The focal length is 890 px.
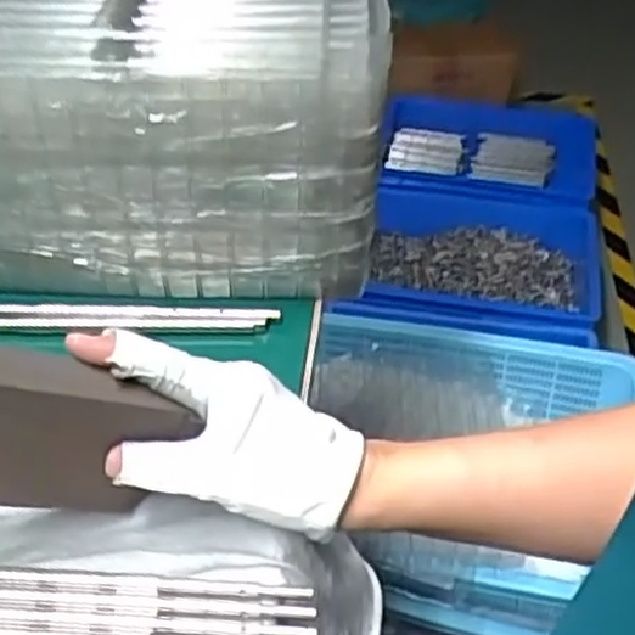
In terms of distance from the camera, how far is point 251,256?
0.517 m

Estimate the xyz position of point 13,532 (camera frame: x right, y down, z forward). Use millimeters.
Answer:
(-143, 101, 402)

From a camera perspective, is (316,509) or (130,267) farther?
(130,267)

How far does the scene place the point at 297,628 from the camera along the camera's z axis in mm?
372

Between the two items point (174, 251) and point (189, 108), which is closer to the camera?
point (189, 108)

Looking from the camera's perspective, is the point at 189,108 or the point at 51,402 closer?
the point at 51,402

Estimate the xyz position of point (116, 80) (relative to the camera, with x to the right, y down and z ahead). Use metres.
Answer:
(-0.100, -0.117, 0.446)

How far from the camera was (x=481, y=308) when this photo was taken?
4.456ft

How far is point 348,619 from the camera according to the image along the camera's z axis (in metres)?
0.456

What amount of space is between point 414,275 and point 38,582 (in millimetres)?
1149

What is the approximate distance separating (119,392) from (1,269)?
199 millimetres

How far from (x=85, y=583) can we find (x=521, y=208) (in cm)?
133.1

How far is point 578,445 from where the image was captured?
412 mm

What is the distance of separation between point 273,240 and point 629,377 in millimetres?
488

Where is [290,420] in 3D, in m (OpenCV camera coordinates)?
(-0.012, 0.046, 0.391)

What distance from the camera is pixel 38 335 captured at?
50.8 cm

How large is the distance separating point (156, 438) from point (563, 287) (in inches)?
48.62

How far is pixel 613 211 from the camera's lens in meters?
2.006

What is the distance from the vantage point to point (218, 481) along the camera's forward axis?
14.86 inches

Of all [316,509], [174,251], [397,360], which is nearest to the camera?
[316,509]

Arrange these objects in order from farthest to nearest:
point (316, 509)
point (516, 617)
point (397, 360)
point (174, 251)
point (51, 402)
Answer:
point (397, 360), point (516, 617), point (174, 251), point (316, 509), point (51, 402)

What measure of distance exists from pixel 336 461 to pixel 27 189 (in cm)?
22.9

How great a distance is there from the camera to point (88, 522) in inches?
16.15
